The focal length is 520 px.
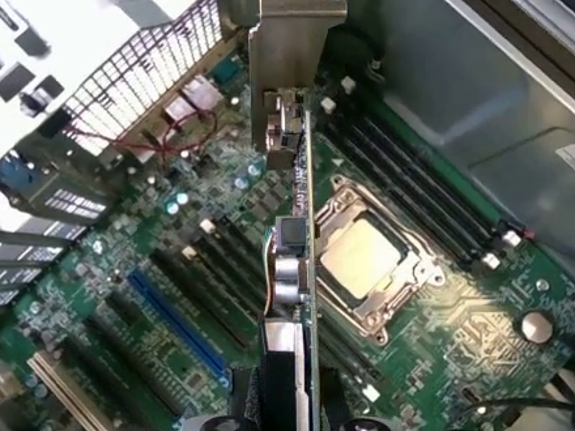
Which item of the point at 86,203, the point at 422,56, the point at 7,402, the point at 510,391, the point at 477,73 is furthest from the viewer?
the point at 510,391

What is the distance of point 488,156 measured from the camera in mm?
317

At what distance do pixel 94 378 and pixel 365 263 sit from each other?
19.5 cm

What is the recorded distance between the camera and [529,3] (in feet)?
1.327

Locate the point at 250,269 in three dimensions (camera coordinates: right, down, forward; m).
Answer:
(-0.025, 0.036, 0.345)

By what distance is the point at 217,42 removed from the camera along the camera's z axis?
0.326m

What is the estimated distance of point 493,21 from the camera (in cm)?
21.6

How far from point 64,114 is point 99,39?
3.7 cm

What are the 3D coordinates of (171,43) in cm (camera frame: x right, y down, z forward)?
(-6.4, -9.5, 27.5)

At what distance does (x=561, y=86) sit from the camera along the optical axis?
21.6 cm

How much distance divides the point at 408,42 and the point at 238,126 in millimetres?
132

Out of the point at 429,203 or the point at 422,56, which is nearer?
the point at 422,56

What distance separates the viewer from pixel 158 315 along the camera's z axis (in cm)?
34.2

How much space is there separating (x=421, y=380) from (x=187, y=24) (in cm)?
26.7

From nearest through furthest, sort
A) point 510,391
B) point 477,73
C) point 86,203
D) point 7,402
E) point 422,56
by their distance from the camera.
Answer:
point 477,73
point 422,56
point 86,203
point 7,402
point 510,391

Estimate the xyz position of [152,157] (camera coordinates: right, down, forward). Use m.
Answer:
(-0.092, -0.039, 0.341)

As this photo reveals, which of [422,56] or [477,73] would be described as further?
[422,56]

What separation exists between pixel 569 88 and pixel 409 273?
16.5 centimetres

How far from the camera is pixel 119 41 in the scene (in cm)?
20.5

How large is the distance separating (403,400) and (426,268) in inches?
3.44

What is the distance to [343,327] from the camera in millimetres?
350

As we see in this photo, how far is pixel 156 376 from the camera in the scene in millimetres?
339

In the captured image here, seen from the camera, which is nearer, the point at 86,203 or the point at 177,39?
the point at 177,39
